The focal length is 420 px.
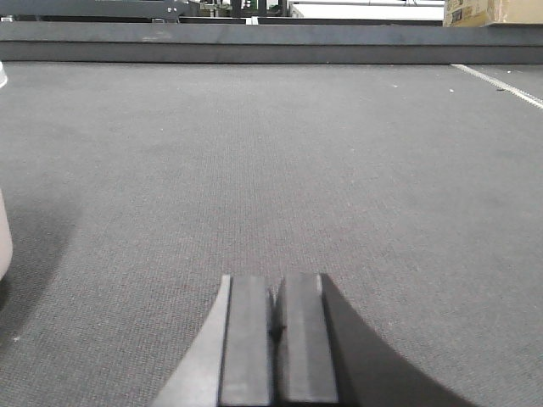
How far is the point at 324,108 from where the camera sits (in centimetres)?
66.4

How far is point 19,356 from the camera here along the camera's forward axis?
25.0 centimetres

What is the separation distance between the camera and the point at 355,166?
1.579 feet

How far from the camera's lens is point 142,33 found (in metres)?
0.924

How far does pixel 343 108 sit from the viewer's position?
66.9cm

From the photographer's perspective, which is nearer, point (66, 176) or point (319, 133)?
point (66, 176)

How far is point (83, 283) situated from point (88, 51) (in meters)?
0.800

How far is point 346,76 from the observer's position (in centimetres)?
87.1

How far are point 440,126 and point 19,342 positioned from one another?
0.550 metres

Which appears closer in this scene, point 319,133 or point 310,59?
point 319,133

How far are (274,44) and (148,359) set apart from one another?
0.838 m

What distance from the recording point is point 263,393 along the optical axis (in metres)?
0.076

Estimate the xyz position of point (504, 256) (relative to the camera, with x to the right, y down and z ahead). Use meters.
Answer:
(0.187, 0.053, 0.338)

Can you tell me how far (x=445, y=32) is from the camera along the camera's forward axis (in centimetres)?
98.9

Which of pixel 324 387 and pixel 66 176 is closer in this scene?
pixel 324 387

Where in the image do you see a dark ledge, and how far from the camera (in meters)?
(254, 42), 0.954 meters

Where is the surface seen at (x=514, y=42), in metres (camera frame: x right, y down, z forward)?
(0.577, -0.349, 0.998)

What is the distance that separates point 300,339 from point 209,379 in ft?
0.071
